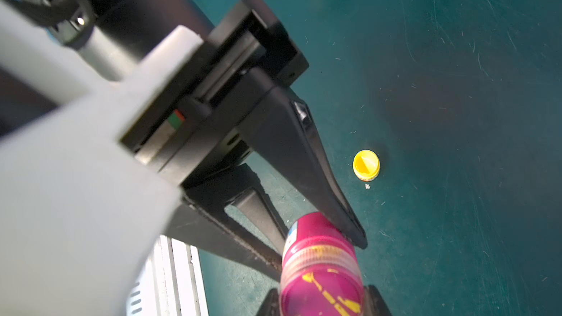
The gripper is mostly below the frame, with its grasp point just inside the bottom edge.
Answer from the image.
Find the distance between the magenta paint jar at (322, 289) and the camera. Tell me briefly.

Roughly 8.7 centimetres from the viewpoint.

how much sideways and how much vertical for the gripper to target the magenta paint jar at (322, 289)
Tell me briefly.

Slide 0.1 centimetres to the right and 1.3 centimetres up.

